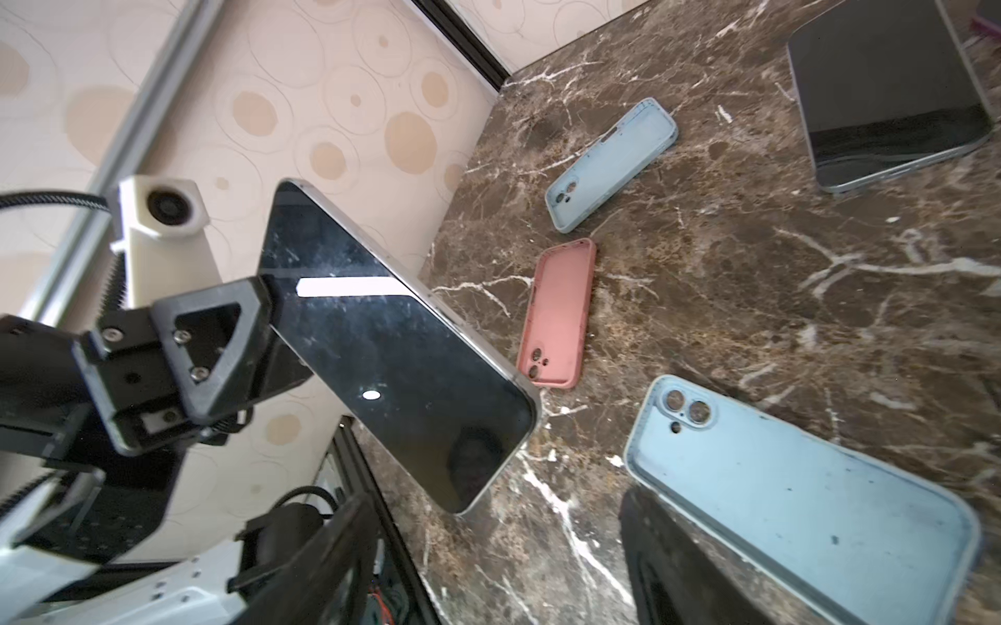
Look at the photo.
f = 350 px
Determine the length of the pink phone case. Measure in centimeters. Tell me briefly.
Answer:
15.1cm or so.
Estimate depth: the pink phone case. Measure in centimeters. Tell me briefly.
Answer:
Its depth is about 35.5cm.
